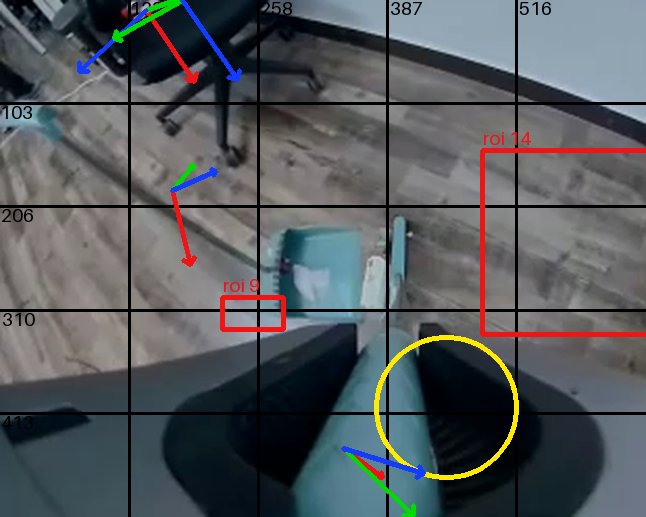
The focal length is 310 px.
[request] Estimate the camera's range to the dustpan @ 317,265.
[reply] In this image, the depth of the dustpan @ 317,265 is roughly 33.9 in.
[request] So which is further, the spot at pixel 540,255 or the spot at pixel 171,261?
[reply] Out of the spot at pixel 540,255 and the spot at pixel 171,261, the one further from the camera is the spot at pixel 171,261.
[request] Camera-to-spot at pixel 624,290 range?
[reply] The scene depth at the spot at pixel 624,290 is 22.6 in.
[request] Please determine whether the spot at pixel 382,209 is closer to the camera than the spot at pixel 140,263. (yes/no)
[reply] yes
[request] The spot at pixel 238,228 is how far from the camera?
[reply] The distance from the camera to the spot at pixel 238,228 is 38.9 in.
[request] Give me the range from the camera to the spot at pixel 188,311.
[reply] The range from the camera to the spot at pixel 188,311 is 39.4 in.
